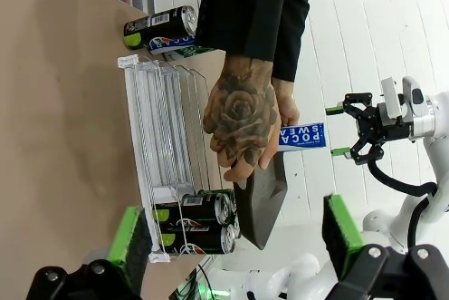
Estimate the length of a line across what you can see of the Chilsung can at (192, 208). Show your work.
True size ≈ 5.5 cm
Endpoints: (192, 195), (193, 226)
Apparent size = √((193 − 192)² + (226 − 195)²) = 31 px
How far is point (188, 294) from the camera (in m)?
0.912
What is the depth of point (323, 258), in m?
2.023
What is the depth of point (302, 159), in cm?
209.8
